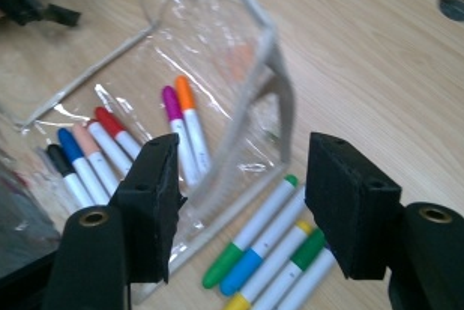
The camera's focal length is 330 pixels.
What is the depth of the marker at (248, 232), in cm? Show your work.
True size ≈ 13.5 cm
Edge pixels: (205, 287), (295, 176)
Apparent size = √((295 − 205)² + (287 − 176)²) = 143 px
Distance from the camera = focal length × true size / apparent size = 330 × 13.5 / 143 = 31.2 cm
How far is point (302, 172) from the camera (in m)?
0.34
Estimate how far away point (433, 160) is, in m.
0.33
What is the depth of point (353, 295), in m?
0.30
